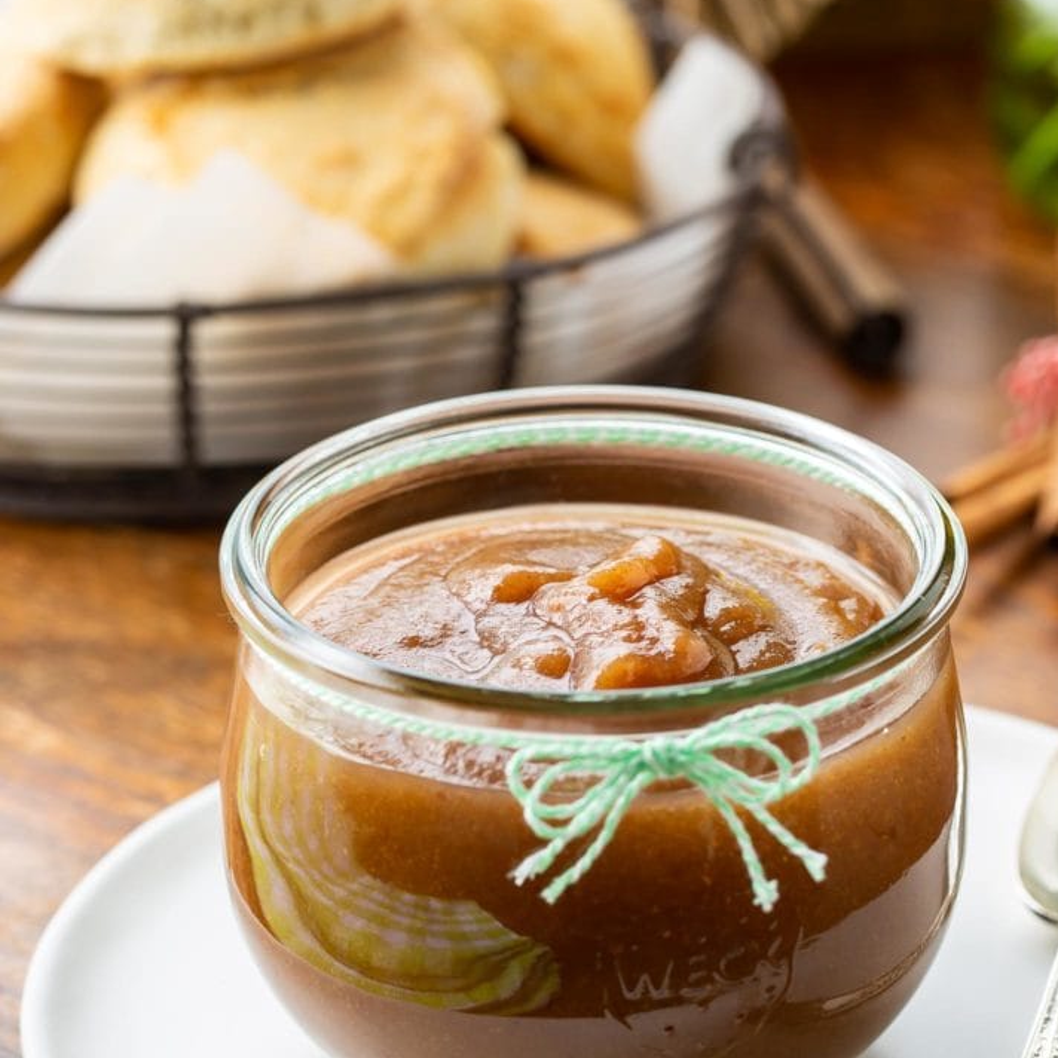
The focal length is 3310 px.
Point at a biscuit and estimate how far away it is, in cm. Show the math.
Position in the image: (342, 140)
Edges: (107, 112), (517, 165)
Apparent span = √((517 − 107)² + (165 − 112)²) = 413 px
Real span ≈ 8.4 cm
Depth = focal length × real span ÷ apparent span = 3310 × 8.4 ÷ 413 = 67.3 cm
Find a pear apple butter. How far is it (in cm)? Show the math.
Position in the image: (669, 870)
Edges: (231, 822), (957, 832)
Apparent span = √((957 − 231)² + (832 − 822)²) = 726 px
Real span ≈ 9.9 cm
Depth = focal length × real span ÷ apparent span = 3310 × 9.9 ÷ 726 = 45.1 cm
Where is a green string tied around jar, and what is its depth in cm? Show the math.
Position in the image: (670, 763)
Edges: (525, 809), (820, 760)
Apparent span = √((820 − 525)² + (809 − 760)²) = 299 px
Real span ≈ 3.9 cm
Depth = focal length × real span ÷ apparent span = 3310 × 3.9 ÷ 299 = 43.2 cm
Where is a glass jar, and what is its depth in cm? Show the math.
Position in the image: (678, 859)
Edges: (229, 853), (962, 725)
Apparent span = √((962 − 229)² + (853 − 725)²) = 744 px
Real span ≈ 10.0 cm
Depth = focal length × real span ÷ apparent span = 3310 × 10.0 ÷ 744 = 44.5 cm
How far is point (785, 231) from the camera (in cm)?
83.2
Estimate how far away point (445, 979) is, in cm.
44.3
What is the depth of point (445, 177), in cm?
66.6
